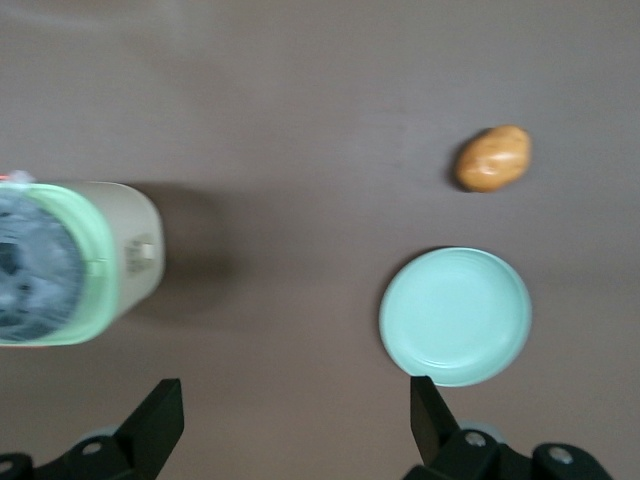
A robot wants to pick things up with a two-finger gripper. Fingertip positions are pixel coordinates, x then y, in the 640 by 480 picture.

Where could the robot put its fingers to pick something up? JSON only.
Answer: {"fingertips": [[474, 130], [506, 189]]}

